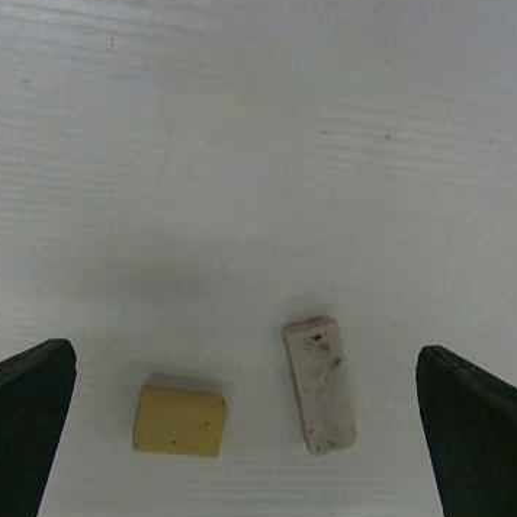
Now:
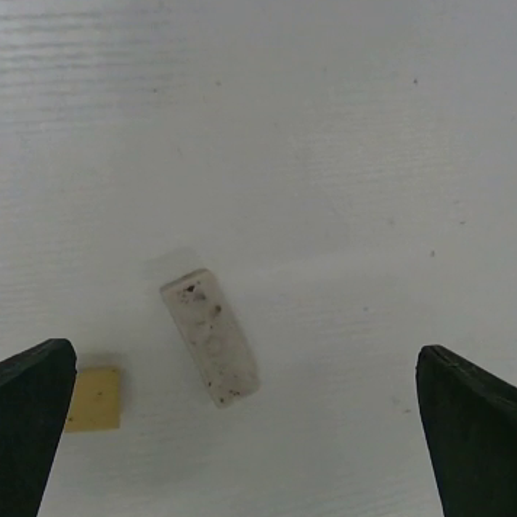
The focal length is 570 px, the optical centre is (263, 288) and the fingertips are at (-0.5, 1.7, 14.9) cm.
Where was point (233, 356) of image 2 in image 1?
[338, 409]
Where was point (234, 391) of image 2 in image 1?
[332, 442]
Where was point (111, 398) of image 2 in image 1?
[216, 429]
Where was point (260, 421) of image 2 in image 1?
[345, 472]
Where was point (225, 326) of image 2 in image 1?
[339, 379]
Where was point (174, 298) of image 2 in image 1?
[299, 344]
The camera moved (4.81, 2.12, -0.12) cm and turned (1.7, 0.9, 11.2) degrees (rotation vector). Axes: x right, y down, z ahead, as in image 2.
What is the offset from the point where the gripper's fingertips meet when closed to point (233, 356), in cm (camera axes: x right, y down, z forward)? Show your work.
Match in image 1: (338, 409)
Lens distortion: small
With the camera's turn undone = (338, 409) rotated by (-1.7, -0.9, -11.2) degrees = (353, 410)
Disparity in x = 353 - 233 = 120 px
Pixels from centre = 353 - 263 = 90 px
Depth = (focal length × move right - pixels from centre × move ahead) / disparity = (570 × 4.81 - 90 × (-0.12)) / 120 = (2741.7 - (-10.8)) / 120 = 2752.5 / 120 = 22.9 cm
Right of the camera = (x - centre x) × depth / focal length = (233 - 263) × 22.9 / 570 = -1.2 cm
Down from the camera = (y - centre y) × depth / focal length = (356 - 288) × 22.9 / 570 = 2.7 cm
Offset = (right, down, depth) - fingertips = (-1.2, 2.7, 22.9) - (-0.5, 1.7, 14.9) = (-0.7, 1.0, 8.0) cm
Between the fingers? no
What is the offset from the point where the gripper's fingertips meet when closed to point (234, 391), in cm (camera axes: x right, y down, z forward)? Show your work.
Match in image 1: (332, 442)
Lens distortion: small
With the camera's turn undone = (332, 442) rotated by (-1.7, -0.9, -11.2) degrees = (354, 444)
Disparity in x = 354 - 234 = 120 px
Pixels from centre = 354 - 263 = 91 px
Depth = (focal length × move right - pixels from centre × move ahead) / disparity = (570 × 4.81 - 91 × (-0.12)) / 120 = (2741.7 - (-10.92)) / 120 = 2752.62 / 120 = 22.9 cm
Right of the camera = (x - centre x) × depth / focal length = (234 - 263) × 22.9 / 570 = -1.2 cm
Down from the camera = (y - centre y) × depth / focal length = (391 - 288) × 22.9 / 570 = 4.1 cm
Offset = (right, down, depth) - fingertips = (-1.2, 4.1, 22.9) - (-0.5, 1.7, 14.9) = (-0.7, 2.4, 8.0) cm
Between the fingers? no
